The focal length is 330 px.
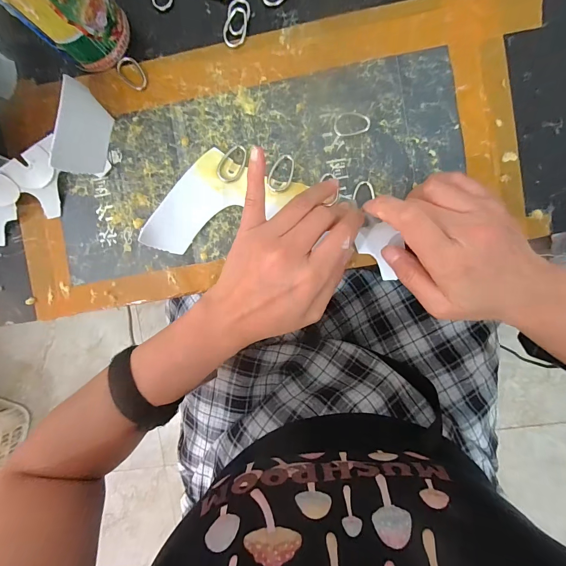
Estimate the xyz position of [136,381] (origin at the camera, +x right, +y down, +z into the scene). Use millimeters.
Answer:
(-115, 78, 256)

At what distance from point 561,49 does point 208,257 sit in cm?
32.7

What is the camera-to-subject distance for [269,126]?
0.28 meters

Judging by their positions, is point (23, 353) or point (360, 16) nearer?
point (360, 16)

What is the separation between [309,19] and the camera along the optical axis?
275 millimetres

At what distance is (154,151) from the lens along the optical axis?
11.35 inches

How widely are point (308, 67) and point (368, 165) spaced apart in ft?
0.32

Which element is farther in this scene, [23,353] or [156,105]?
[23,353]

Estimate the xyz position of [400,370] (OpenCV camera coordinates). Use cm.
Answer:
(14.4, 10.8, 40.0)

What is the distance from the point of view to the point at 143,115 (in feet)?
0.95

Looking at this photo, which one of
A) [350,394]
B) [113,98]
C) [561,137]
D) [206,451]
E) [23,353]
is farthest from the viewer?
[23,353]

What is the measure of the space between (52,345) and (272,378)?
42.29 inches

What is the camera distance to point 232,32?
0.28 metres

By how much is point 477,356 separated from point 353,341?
14.9cm

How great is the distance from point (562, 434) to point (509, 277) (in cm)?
109.8

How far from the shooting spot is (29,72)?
0.30m

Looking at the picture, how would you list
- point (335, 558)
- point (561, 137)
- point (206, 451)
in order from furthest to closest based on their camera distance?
point (206, 451), point (561, 137), point (335, 558)

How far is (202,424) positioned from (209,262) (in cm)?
23.8

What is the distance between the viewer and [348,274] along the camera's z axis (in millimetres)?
447

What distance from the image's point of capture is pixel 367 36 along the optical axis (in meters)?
0.27

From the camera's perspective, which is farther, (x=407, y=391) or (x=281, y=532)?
(x=407, y=391)

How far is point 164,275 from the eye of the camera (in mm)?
292

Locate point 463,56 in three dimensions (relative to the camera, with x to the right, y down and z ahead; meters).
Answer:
(0.144, -0.181, 0.260)
